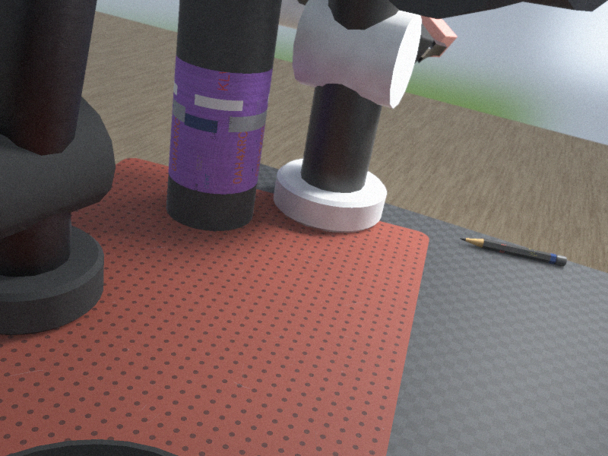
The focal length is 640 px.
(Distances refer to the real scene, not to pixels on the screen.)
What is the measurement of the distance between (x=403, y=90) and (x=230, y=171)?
19.5 centimetres

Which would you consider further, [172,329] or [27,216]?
[172,329]

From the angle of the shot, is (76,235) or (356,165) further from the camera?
(356,165)

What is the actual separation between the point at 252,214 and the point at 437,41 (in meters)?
0.432

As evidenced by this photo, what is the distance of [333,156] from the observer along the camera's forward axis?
64.0 centimetres

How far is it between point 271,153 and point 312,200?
110.76 inches

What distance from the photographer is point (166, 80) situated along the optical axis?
4.291 m

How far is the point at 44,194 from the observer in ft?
1.355

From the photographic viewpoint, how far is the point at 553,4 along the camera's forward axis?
0.933 feet

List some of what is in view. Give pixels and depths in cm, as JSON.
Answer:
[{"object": "pencil", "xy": [518, 251], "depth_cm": 67.0}]

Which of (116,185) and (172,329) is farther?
(116,185)

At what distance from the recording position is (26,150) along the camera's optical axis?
39.9 centimetres

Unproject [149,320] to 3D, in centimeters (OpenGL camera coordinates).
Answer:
(-11.6, -6.9, -48.1)

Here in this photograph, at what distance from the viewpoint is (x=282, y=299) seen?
20.99 inches

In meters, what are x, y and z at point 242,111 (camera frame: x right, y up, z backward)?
(-0.055, 0.103, -0.567)

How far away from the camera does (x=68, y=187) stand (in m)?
0.429

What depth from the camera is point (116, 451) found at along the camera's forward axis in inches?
11.73

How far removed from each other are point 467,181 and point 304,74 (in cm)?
303.3
